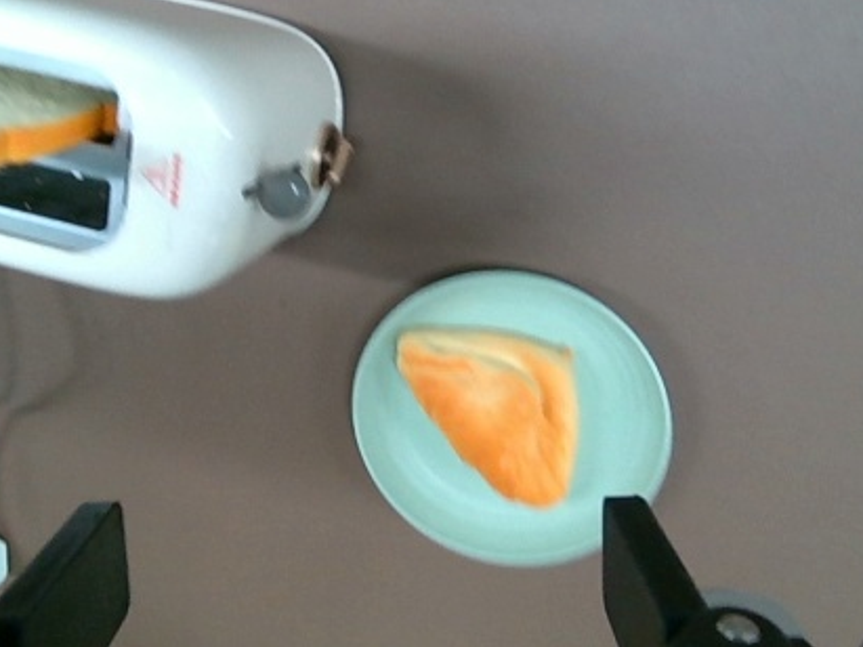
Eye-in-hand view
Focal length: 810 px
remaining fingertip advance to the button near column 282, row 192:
8.9 inches
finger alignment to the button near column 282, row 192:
2.2 inches to the left, 1.4 inches up
